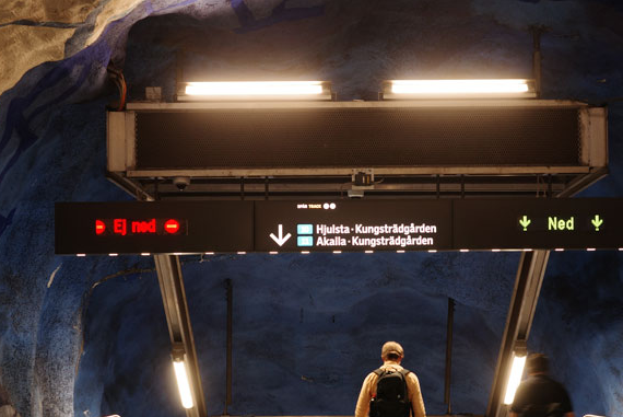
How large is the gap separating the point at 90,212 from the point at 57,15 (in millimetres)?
1430

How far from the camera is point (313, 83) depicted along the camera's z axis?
25.7 ft

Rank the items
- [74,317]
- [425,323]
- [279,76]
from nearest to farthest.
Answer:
[279,76]
[74,317]
[425,323]

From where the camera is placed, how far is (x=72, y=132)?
967 centimetres

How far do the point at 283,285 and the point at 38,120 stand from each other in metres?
8.73

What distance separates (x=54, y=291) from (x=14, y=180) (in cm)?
239

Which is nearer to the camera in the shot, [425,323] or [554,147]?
[554,147]

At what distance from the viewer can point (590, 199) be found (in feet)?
24.0

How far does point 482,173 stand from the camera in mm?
7764

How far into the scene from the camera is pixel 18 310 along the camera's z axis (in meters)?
9.63

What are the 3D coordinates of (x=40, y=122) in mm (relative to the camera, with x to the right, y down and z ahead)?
(-2372, -753, 8571)

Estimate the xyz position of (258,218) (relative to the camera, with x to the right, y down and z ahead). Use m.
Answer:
(-0.40, 0.08, 7.22)

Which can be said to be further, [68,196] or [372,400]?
[68,196]

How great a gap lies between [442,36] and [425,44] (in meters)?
0.22

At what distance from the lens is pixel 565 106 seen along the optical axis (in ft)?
25.4

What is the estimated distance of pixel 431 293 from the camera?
16.5 m

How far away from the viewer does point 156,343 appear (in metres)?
16.4

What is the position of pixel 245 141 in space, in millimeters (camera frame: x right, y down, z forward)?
(-528, -530, 7770)

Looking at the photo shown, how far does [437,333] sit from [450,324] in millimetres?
5240

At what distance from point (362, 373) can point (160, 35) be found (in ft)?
40.0

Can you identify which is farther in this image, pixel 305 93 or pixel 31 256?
pixel 31 256

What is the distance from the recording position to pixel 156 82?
960 cm

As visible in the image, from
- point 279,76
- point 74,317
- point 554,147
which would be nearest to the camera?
point 554,147
